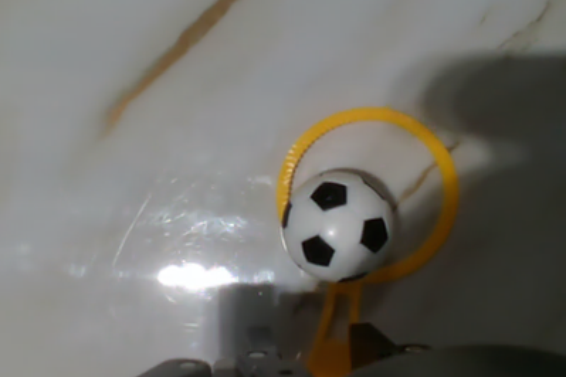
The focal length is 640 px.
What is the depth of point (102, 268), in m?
0.24
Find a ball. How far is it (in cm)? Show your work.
Position in the image: (336, 221)
Opposite edges: (337, 170), (337, 281)
Size in pixels = 281 - 170 = 111 px
Real size: about 3.5 cm
Distance = focal length * real size / size in pixels = 640 * 3.5 / 111 = 20.2 cm
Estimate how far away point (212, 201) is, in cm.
23.2
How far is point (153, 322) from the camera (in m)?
0.23
